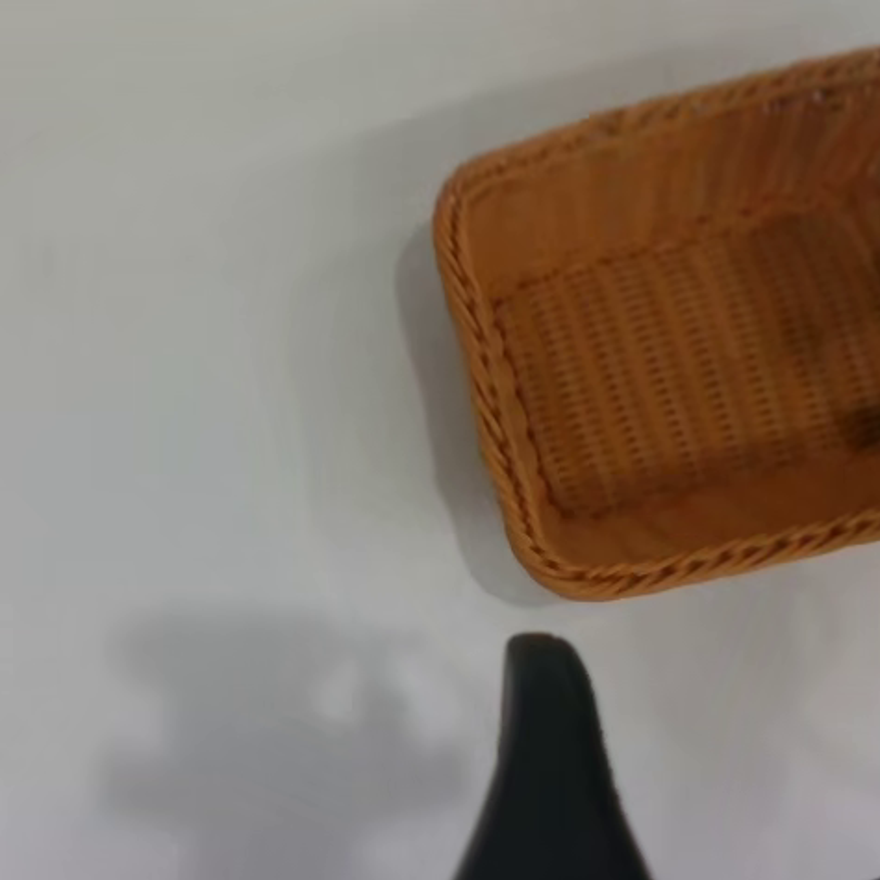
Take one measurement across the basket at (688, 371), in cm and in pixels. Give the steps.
Real size ≈ 20.1 cm
Opposite edges: (677, 94), (785, 560)
Size in the image = sqrt((785 - 677)^2 + (560 - 94)^2) = 478 px
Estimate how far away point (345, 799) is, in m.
0.543
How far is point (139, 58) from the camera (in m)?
0.589
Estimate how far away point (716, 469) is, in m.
0.554
